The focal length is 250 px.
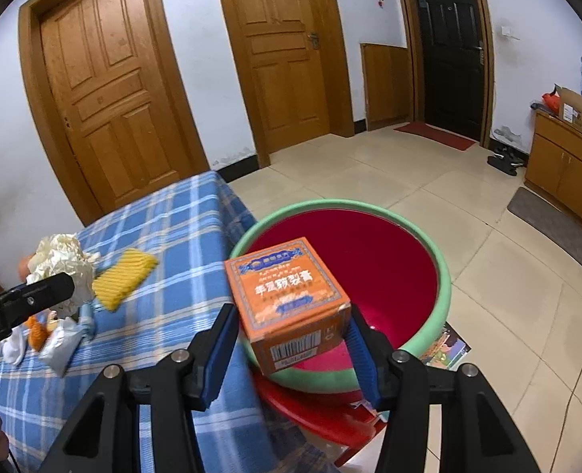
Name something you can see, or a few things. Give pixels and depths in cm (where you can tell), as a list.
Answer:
- orange carton (288, 293): 10.1 cm
- paper ball (61, 261)

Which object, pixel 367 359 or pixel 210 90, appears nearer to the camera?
pixel 367 359

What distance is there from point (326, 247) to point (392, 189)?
113.8cm

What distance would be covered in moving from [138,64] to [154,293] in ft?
5.717

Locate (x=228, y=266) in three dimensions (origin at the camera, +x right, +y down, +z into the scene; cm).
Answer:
(-3.0, 1.4, 11.5)

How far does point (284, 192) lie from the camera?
1.495m

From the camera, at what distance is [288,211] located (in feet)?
1.092

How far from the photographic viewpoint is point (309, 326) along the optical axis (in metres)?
0.094

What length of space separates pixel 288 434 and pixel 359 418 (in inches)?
5.43

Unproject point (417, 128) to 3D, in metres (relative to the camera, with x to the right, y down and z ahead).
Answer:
(1.329, -1.154, 2.180)

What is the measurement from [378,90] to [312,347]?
2541mm

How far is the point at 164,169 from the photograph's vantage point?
1.614 metres

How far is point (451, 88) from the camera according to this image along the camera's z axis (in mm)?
1802

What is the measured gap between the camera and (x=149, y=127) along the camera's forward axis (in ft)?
4.590

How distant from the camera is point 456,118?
6.341 feet

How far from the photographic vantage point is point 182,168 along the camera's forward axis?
1683 millimetres

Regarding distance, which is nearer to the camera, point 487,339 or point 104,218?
point 104,218

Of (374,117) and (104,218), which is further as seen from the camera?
(374,117)
